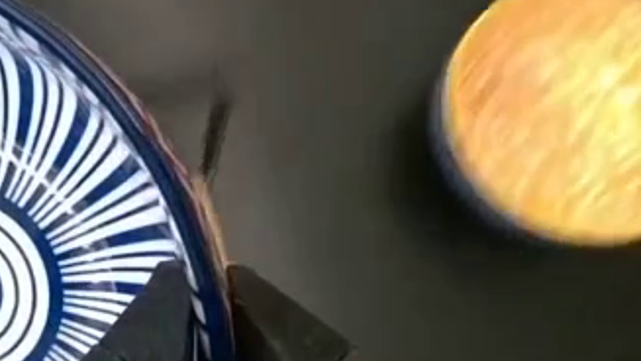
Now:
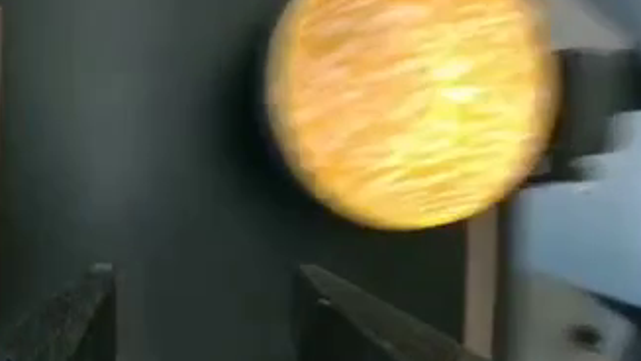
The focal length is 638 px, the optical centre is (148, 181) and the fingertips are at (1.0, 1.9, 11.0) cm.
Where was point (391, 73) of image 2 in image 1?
[547, 103]
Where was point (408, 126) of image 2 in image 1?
[585, 145]
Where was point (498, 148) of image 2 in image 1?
out of view
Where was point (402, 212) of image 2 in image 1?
[627, 221]
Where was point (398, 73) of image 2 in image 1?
[555, 100]
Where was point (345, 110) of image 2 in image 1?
[521, 150]
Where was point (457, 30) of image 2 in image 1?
[595, 44]
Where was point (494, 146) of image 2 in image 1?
out of view
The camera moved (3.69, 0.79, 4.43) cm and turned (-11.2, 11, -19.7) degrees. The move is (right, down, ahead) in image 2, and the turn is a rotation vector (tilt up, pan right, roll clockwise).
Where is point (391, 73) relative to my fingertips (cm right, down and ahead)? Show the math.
In image 1: (547, 103)
Lens distortion: small, but the point shifts too little to triangulate reliably
Estimated depth: about 30.9 cm
Right of the camera = (x - centre x) * depth / focal length = (391 - 148) * 30.9 / 638 = 11.8 cm
Down from the camera = (y - centre y) * depth / focal length = (73 - 181) * 30.9 / 638 = -5.2 cm
From the fingertips = (right, down, depth) - fingertips = (11.8, -5.2, 30.9) - (1.0, 1.9, 11.0) = (10.8, -7.1, 19.9) cm
Would closing now pinch that exact spot? no
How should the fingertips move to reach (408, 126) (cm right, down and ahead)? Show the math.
In image 1: (585, 145)
Lens distortion: small, but the point shifts too little to triangulate reliably
Estimated depth: about 30.9 cm
Right of the camera = (x - centre x) * depth / focal length = (408 - 148) * 30.9 / 638 = 12.6 cm
Down from the camera = (y - centre y) * depth / focal length = (126 - 181) * 30.9 / 638 = -2.7 cm
From the fingertips = (right, down, depth) - fingertips = (12.6, -2.7, 30.9) - (1.0, 1.9, 11.0) = (11.6, -4.6, 19.9) cm
Would closing now pinch that exact spot? no
